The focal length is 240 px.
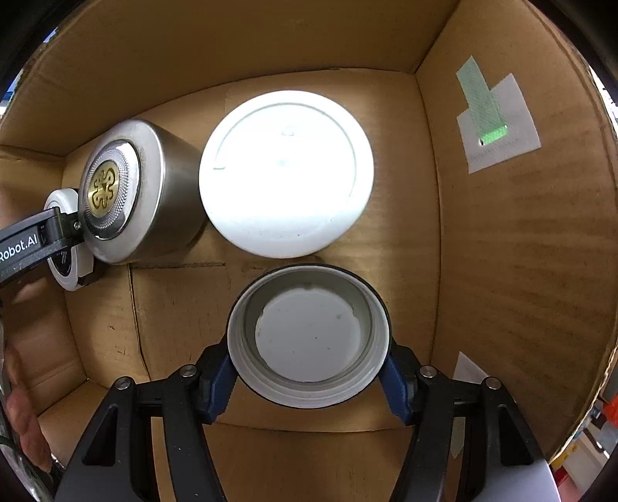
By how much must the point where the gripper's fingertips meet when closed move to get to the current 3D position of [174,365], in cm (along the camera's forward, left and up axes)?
(0.3, 9.0, -3.2)

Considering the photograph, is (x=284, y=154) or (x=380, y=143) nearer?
(x=284, y=154)

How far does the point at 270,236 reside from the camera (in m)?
0.075

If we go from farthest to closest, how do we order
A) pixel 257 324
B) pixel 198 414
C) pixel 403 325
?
pixel 403 325 → pixel 257 324 → pixel 198 414

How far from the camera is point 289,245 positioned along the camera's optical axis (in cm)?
7.5

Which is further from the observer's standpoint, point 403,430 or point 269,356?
point 403,430

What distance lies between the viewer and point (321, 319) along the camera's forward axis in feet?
0.296

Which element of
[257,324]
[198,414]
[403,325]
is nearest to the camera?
[198,414]

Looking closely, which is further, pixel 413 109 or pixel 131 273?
pixel 131 273

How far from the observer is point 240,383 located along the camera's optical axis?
0.128 metres

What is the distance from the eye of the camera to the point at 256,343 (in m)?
0.091

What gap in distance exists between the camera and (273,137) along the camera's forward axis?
0.070 m

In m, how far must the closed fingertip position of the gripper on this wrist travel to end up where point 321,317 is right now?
0.042

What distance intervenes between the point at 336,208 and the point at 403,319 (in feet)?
0.245

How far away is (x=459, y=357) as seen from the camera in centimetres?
9.9

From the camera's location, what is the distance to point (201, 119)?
108mm

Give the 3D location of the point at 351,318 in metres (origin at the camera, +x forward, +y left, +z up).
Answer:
(0.091, -0.018, -0.022)

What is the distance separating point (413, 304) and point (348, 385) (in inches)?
2.09

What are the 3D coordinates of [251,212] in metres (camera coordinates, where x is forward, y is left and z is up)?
(0.074, 0.018, 0.016)

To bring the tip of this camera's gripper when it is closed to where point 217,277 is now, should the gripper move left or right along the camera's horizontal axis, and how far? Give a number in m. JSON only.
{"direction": "left", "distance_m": 0.049}

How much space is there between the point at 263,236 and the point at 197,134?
86mm

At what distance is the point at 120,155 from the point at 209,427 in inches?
7.00

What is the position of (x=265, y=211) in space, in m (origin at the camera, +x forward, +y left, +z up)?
(0.074, 0.013, 0.016)

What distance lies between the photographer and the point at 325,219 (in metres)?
0.072

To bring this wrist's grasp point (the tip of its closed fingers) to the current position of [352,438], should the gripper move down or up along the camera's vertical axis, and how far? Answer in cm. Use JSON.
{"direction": "down", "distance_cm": 8.0}

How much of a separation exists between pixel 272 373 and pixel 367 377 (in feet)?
0.131

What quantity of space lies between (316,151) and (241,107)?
3.2cm
